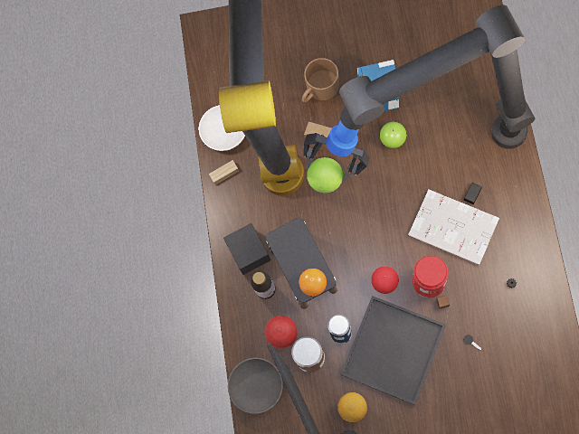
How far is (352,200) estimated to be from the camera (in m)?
2.608

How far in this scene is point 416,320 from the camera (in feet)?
8.211

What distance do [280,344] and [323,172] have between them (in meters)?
0.469

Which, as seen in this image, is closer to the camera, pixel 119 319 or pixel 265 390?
pixel 265 390

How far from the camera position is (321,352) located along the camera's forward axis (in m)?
2.401

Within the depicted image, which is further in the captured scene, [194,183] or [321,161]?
[194,183]

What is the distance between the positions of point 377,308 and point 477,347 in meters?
0.265

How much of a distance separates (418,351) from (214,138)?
78.6 centimetres

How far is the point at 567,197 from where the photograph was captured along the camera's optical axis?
3363 mm

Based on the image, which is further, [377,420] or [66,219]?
[66,219]

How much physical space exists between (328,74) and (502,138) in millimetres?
500

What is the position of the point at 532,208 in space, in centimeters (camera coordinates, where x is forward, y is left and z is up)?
(255.4, -62.5, 2.2)

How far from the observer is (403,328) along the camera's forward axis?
2.500m

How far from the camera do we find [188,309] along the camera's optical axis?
133.39 inches

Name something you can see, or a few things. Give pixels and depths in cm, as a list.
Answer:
- block (472, 193): 256.1 cm

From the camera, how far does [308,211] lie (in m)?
2.612

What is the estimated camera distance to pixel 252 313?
100.50 inches

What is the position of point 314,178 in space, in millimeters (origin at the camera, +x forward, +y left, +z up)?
(2282, -57, 88)
